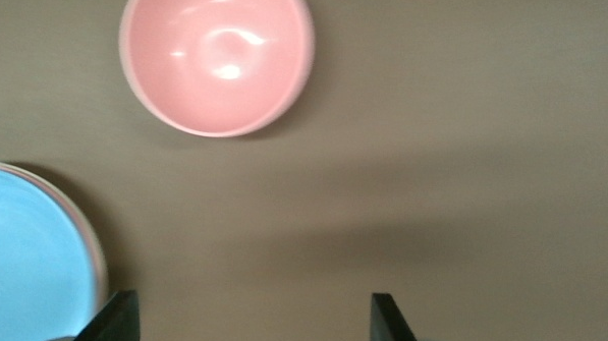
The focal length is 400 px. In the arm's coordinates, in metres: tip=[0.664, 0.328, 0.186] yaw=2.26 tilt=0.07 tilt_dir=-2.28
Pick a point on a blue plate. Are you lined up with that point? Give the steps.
Blue plate: at (17, 265)
Going straight down, the gripper lands at: (273, 215)
Error right in the picture ~ -0.226 m
Error up in the picture ~ -0.041 m
Picture right, in the arm's axes = (cos(yaw), sin(yaw)) = (cos(2.26), sin(2.26)) = (-0.636, 0.772)
Picture up, in the arm's axes = (-sin(yaw), cos(yaw)) = (-0.772, -0.636)
Move = error right * picture right + error up * picture up = -0.226 * (-0.636, 0.772) + (-0.041) * (-0.772, -0.636) = (0.175, -0.148) m
Goal = tip + move = (0.664, 0.328) + (0.175, -0.148) = (0.839, 0.180) m
Length of the move = sqrt(0.175**2 + (-0.148)**2) = 0.229 m
Lined up (within 0.02 m)? 0.229 >= 0.02, so no
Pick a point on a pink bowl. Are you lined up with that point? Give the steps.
Pink bowl: at (218, 40)
Going straight down, the gripper lands at: (273, 215)
Error right in the picture ~ -0.043 m
Error up in the picture ~ 0.151 m
Picture right, in the arm's axes = (cos(yaw), sin(yaw)) = (cos(2.26), sin(2.26)) = (-0.636, 0.772)
Picture up, in the arm's axes = (-sin(yaw), cos(yaw)) = (-0.772, -0.636)
Move = error right * picture right + error up * picture up = -0.043 * (-0.636, 0.772) + 0.151 * (-0.772, -0.636) = (-0.089, -0.129) m
Goal = tip + move = (0.664, 0.328) + (-0.089, -0.129) = (0.575, 0.199) m
Length of the move = sqrt((-0.089)**2 + (-0.129)**2) = 0.157 m
Lined up (within 0.02 m)? 0.157 >= 0.02, so no
